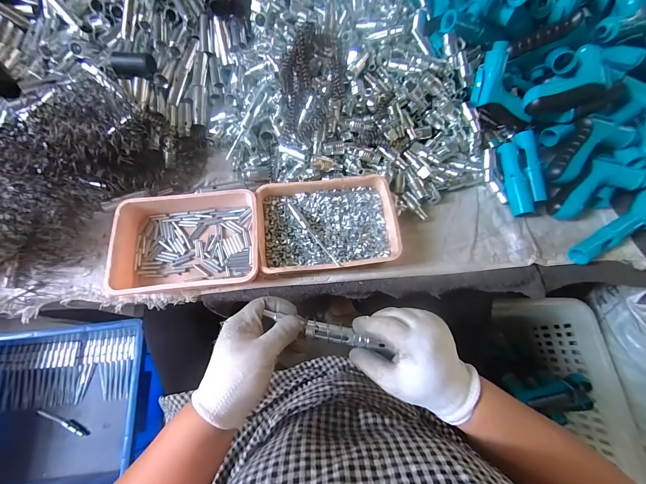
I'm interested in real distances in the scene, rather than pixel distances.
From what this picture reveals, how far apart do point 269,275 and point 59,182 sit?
0.322 meters

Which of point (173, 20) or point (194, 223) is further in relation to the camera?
point (173, 20)

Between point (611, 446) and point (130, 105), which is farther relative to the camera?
point (611, 446)

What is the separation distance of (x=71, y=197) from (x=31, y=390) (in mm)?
530

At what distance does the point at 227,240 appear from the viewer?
438 millimetres

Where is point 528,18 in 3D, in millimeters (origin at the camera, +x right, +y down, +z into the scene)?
(339, -369, 479)

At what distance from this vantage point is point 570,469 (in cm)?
26.8

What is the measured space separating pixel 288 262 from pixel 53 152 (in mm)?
356

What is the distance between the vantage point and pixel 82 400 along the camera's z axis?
2.112 feet

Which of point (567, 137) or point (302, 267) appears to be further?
point (567, 137)

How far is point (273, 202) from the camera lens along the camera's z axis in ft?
1.481

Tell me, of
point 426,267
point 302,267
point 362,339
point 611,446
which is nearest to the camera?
point 362,339

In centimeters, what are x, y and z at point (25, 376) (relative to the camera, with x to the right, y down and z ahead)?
(-66.3, 29.9, 64.7)

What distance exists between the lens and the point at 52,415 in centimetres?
63.2

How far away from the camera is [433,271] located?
1.445 feet

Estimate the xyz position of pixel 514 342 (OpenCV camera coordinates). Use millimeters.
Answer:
(614, 323, 932)

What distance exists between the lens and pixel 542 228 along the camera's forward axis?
1.565ft

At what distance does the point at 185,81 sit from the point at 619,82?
2.361 feet

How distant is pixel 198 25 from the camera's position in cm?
54.1

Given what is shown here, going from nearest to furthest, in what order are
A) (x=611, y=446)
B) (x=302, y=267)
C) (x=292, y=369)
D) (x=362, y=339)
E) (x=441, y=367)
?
(x=441, y=367) < (x=362, y=339) < (x=302, y=267) < (x=292, y=369) < (x=611, y=446)

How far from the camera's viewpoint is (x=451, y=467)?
0.785 feet

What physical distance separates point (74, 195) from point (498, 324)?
1.117 m

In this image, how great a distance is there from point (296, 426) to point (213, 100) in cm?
53.7
